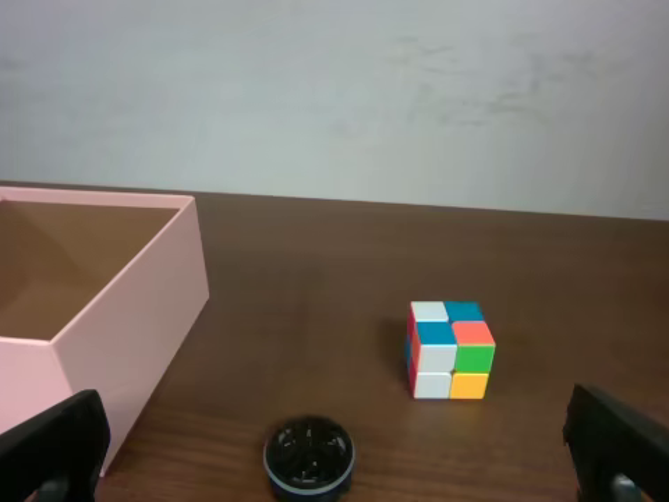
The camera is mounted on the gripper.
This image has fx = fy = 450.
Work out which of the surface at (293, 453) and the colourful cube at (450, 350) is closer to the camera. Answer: surface at (293, 453)
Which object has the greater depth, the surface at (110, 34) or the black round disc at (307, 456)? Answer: surface at (110, 34)
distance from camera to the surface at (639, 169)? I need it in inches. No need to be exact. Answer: 22
